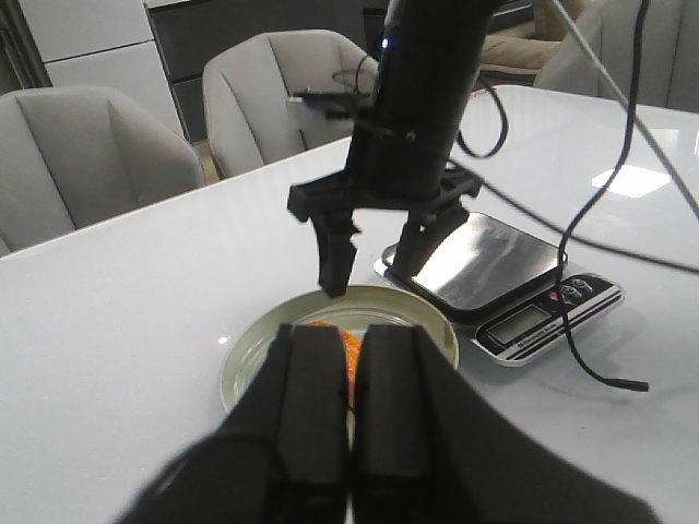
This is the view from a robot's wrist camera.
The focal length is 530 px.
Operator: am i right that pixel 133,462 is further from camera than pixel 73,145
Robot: No.
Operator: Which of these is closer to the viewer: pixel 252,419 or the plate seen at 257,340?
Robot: Pixel 252,419.
